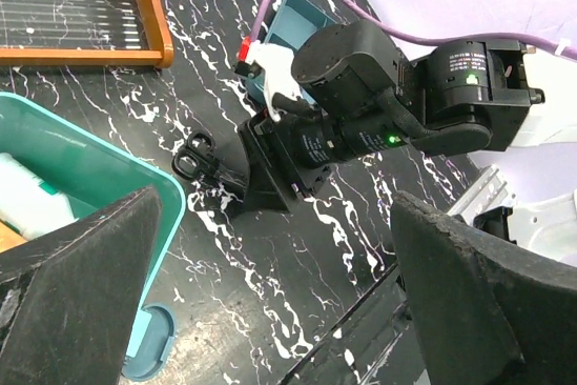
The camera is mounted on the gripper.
which direction does the white bottle at (3, 185) have to move sideways to be centered in the pic?
Right

Does a forward move of 8 cm leave the gripper's fingertips short of the white bottle at (3, 185)? Answer yes or no.
Yes

